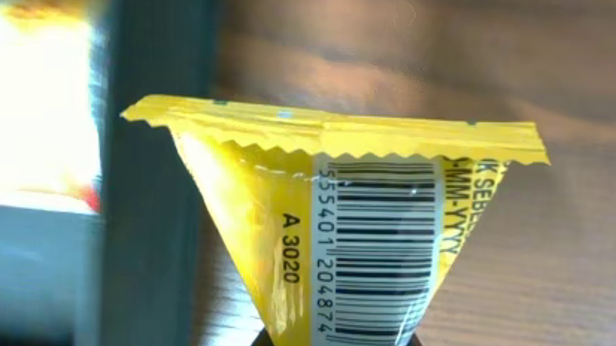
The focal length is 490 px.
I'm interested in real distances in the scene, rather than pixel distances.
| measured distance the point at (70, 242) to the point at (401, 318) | 161 millimetres |
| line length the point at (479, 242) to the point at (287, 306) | 137 millimetres |
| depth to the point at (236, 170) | 62 millimetres |
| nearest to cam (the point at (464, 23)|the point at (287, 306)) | The point at (287, 306) |
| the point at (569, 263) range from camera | 184 millimetres |
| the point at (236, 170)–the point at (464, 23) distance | 135 millimetres |
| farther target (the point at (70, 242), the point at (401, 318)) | The point at (70, 242) |
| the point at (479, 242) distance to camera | 184 millimetres |
